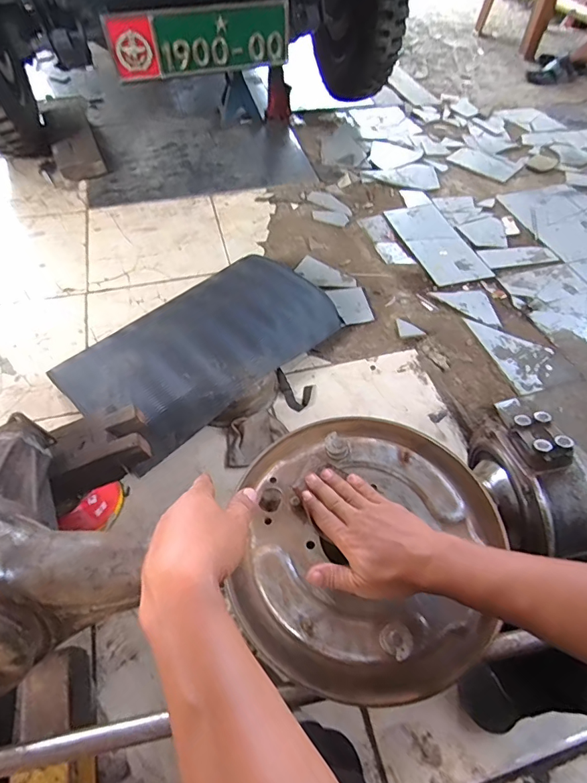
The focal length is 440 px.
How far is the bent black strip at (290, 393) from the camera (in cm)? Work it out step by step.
Opposite edges: (275, 374), (312, 394)
True span ~ 9.5 cm
Apparent span = sqrt((312 - 275)**2 + (394 - 374)**2) = 42 px
Distance from the camera = focal length * true span / apparent span = 440 * 9.5 / 42 = 99.5 cm
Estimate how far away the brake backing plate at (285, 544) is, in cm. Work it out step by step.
Opposite edges: (366, 417), (366, 707)
True span ~ 32.1 cm
Apparent span = 707 - 417 = 290 px
Distance from the camera = focal length * true span / apparent span = 440 * 32.1 / 290 = 48.7 cm
